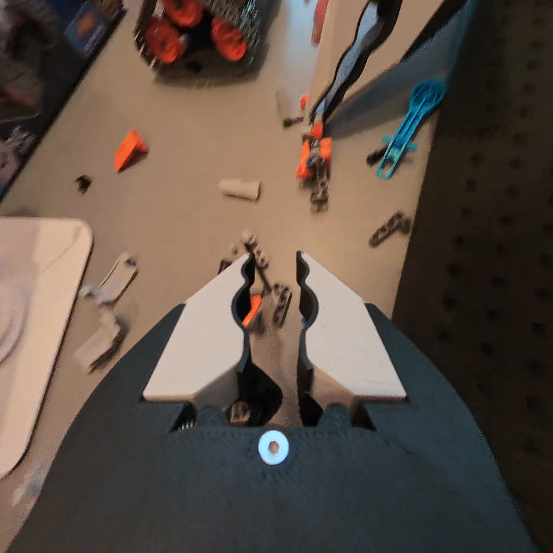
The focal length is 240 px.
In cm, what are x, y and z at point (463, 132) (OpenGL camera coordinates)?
(13.8, 10.6, -18.2)

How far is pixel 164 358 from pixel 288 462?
46mm

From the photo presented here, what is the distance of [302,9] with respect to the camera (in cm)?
27.2

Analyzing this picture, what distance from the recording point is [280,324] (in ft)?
0.611

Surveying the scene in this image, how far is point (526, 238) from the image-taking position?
6.10 inches

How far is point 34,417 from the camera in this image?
197 mm

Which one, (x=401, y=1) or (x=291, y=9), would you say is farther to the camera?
(x=291, y=9)

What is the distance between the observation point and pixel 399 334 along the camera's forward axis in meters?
0.081

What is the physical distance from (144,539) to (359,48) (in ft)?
1.142

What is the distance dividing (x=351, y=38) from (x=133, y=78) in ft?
0.873

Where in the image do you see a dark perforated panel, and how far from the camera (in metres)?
[492, 272], 0.153 metres

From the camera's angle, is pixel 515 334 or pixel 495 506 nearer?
pixel 495 506

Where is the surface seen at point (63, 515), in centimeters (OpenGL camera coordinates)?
(-3.9, -4.3, -4.2)

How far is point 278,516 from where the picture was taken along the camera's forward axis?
4.0 cm

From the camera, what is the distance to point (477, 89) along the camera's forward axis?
18.7cm

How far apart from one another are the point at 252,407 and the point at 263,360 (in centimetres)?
3.2

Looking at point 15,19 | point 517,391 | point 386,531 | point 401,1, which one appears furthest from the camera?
point 15,19

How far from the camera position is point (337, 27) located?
0.165 metres
